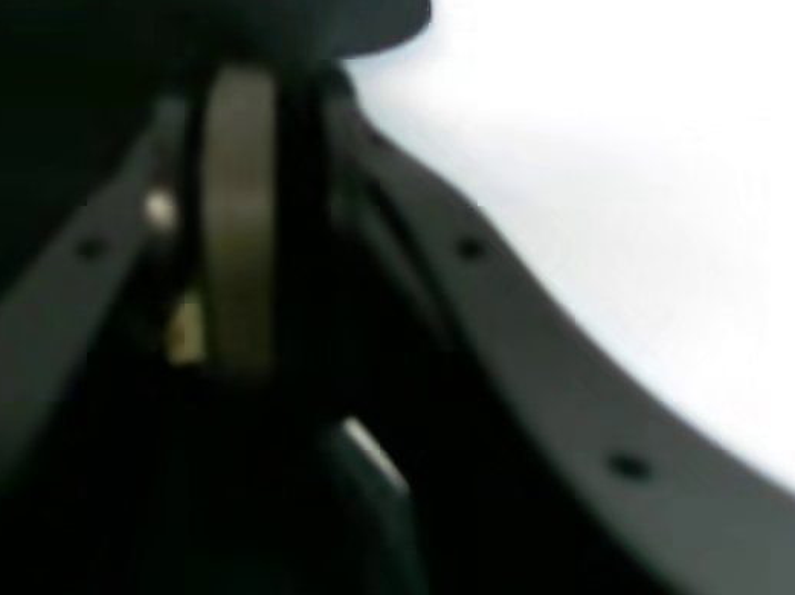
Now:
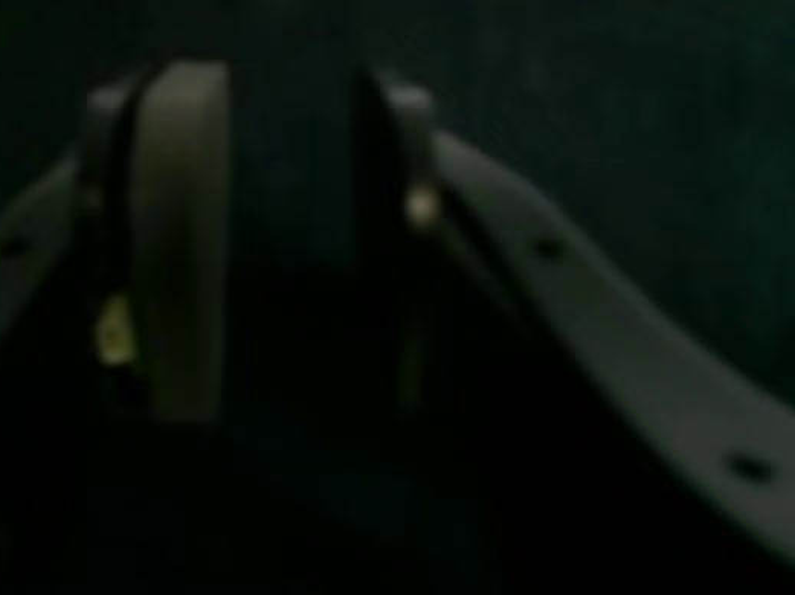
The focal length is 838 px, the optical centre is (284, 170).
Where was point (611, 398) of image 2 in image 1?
on the gripper
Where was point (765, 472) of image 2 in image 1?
on the gripper
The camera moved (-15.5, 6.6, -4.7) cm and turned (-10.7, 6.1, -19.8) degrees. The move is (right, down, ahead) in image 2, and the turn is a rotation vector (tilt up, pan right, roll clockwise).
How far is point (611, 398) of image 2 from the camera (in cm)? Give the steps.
Match in image 1: it moves with the camera, so can't triangulate
Depth ~ 6.3 cm
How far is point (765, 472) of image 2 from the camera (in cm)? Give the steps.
Match in image 1: it moves with the camera, so can't triangulate
Depth ~ 5.7 cm
